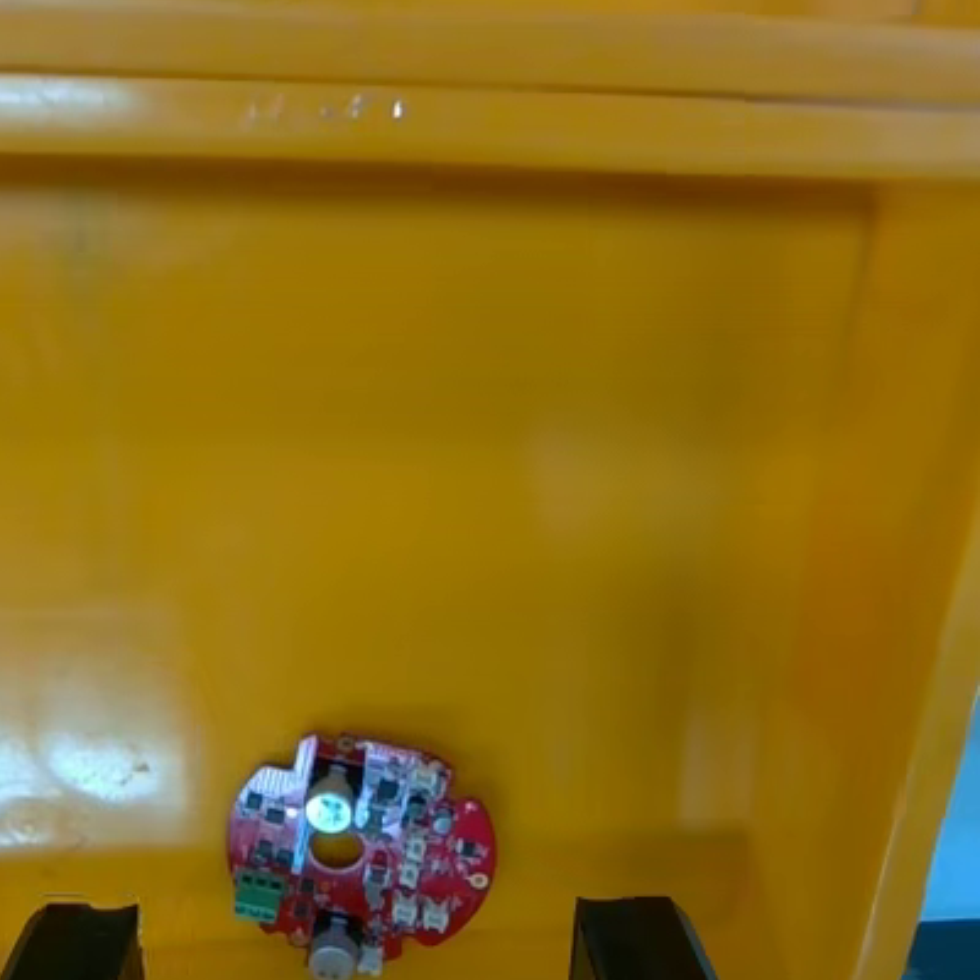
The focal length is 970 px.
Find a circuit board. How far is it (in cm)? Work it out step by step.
Position in the image: (358, 868)
Opposite edges: (253, 921), (454, 786)
Apparent size = sqrt((454 - 253)^2 + (921 - 786)^2) = 242 px
Real size ≈ 8.3 cm
Distance = focal length * real size / apparent size = 970 * 8.3 / 242 = 33.3 cm
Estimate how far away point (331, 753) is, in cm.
31.5
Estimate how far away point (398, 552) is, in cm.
29.9
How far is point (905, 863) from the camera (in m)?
0.278
